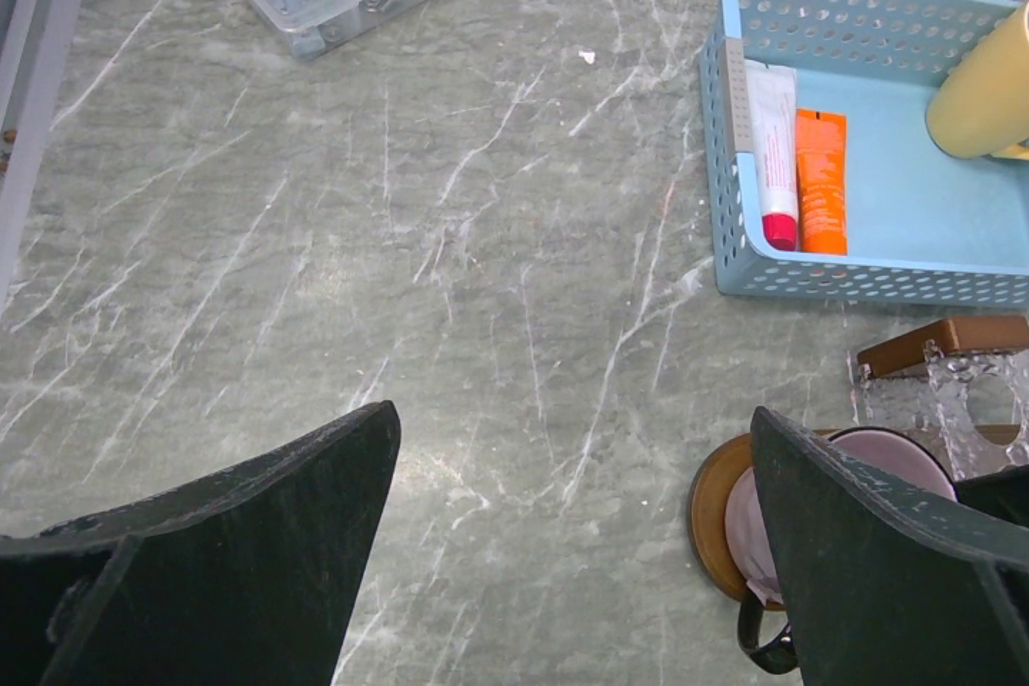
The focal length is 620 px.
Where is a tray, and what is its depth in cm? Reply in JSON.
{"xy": [975, 232], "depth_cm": 47.4}
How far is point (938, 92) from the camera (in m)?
0.482
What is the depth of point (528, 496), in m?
0.358
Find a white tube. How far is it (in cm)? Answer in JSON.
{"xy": [769, 79], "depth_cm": 45.9}
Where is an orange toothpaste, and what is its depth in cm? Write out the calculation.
Position in the image: (819, 125)
Edge pixels: (798, 182), (844, 181)
Size in the image = sqrt((844 - 798)**2 + (182 - 181)**2) = 46 px
True size ~ 3.1 cm
Distance from the camera = focal length * true size / size in the image = 620 * 3.1 / 46 = 41.8 cm
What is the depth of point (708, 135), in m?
0.439
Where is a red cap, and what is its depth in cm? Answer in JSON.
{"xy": [778, 222], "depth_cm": 40.7}
